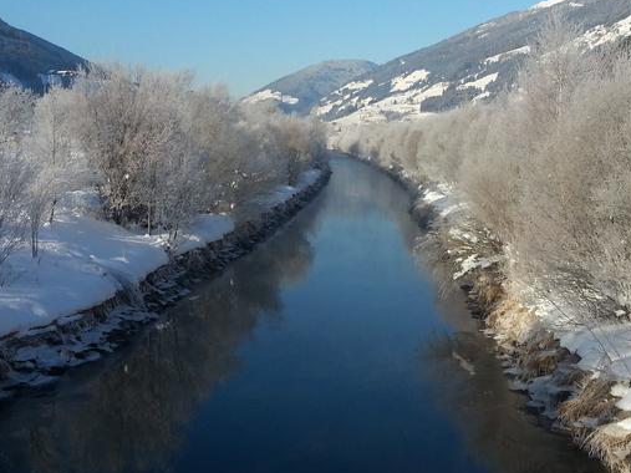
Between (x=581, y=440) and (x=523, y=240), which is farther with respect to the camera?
(x=523, y=240)

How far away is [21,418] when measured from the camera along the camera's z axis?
17031 mm

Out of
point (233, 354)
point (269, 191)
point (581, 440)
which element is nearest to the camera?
point (581, 440)

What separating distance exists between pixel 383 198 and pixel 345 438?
170 feet

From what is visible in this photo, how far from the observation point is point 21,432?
1631 centimetres

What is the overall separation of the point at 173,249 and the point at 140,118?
6124mm

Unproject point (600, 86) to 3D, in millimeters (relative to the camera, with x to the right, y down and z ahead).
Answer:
(7791, -4110, 19622)

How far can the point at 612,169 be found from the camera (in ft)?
54.9

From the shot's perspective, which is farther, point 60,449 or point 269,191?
point 269,191

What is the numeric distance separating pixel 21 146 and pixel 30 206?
4.37m

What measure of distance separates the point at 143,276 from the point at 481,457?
16.8 meters

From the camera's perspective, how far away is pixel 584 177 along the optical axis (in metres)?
17.8

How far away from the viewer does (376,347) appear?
73.7ft

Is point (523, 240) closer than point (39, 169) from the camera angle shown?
Yes

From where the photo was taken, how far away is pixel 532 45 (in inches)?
1297

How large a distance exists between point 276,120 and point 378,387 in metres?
57.2

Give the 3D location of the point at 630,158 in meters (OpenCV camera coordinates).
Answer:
(6.93, -1.73, 15.94)

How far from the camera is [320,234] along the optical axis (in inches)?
1819

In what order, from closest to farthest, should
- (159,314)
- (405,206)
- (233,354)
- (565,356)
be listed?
(565,356)
(233,354)
(159,314)
(405,206)

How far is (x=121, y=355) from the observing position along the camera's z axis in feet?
72.6

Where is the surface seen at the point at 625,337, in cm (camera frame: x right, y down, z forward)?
(726, 233, 1739)

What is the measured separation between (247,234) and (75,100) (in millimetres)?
12783

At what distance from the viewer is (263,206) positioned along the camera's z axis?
4767cm
